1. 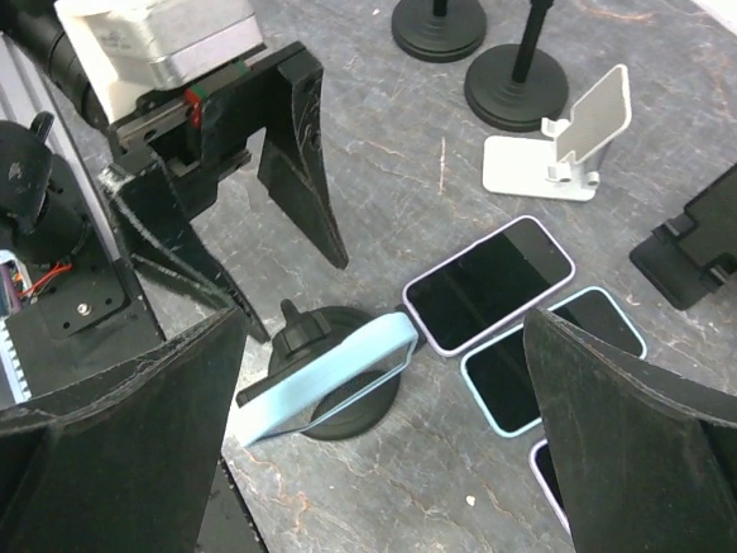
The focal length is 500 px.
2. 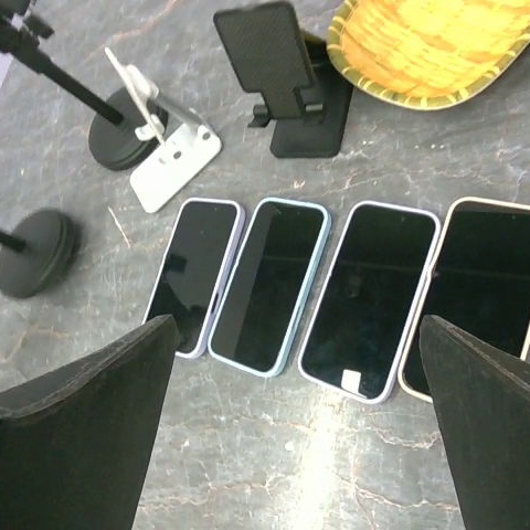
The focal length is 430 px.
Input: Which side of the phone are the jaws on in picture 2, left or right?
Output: left
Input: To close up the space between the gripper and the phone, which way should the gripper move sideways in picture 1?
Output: right
